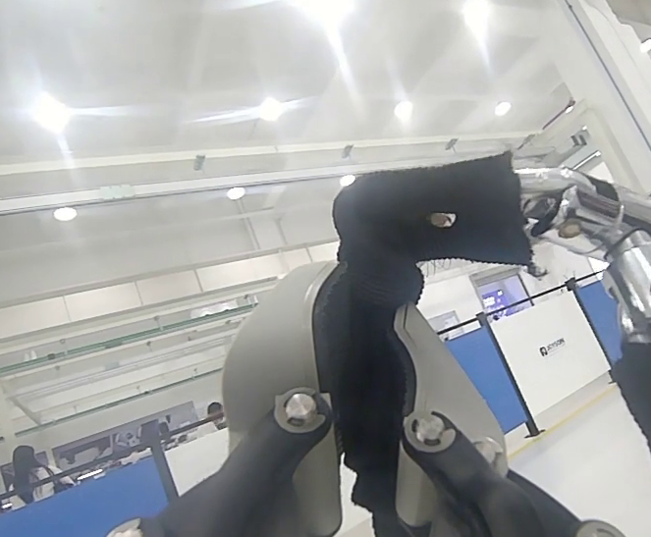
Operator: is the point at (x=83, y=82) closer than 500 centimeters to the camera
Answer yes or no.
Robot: yes
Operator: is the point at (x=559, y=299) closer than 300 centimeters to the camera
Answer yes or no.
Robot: no
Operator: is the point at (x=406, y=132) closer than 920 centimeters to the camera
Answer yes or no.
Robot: yes
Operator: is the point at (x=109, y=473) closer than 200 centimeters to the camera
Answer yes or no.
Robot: no
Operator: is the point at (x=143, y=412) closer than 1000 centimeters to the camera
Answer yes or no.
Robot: yes
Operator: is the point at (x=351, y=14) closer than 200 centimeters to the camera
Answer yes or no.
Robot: no
